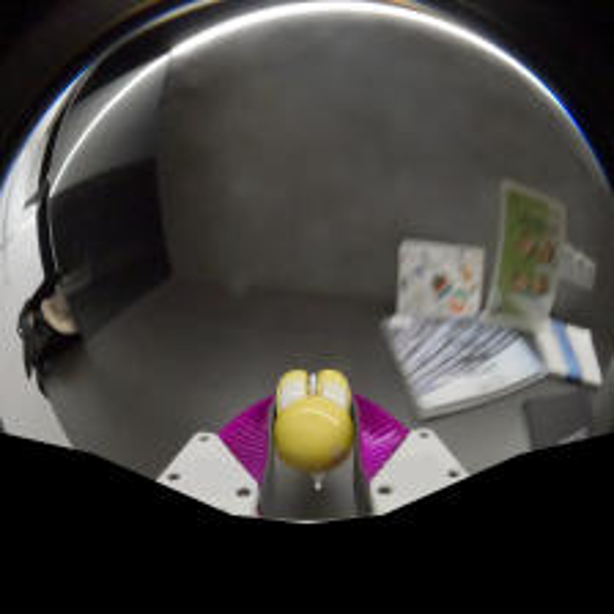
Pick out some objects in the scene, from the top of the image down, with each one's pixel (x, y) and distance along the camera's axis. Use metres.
magazine: [437, 280], 0.449 m
magazine: [464, 363], 0.325 m

